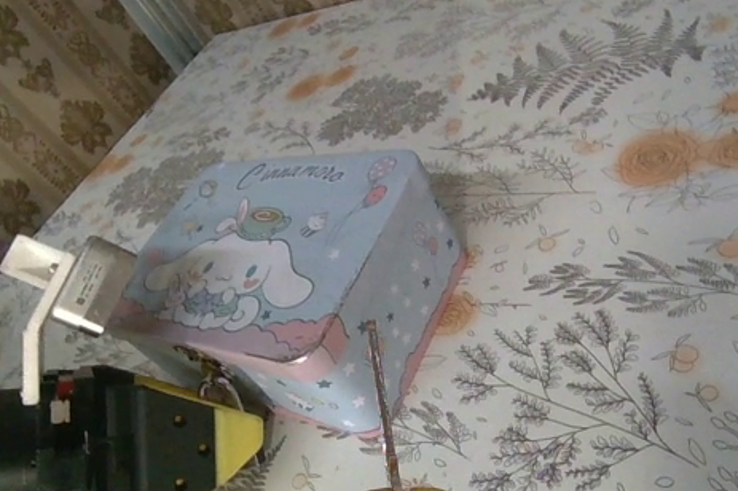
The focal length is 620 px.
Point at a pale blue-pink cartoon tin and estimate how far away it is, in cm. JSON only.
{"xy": [260, 278], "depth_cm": 30.3}
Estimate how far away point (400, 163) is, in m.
0.308
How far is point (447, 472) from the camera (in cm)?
27.9
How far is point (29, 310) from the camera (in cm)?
56.7
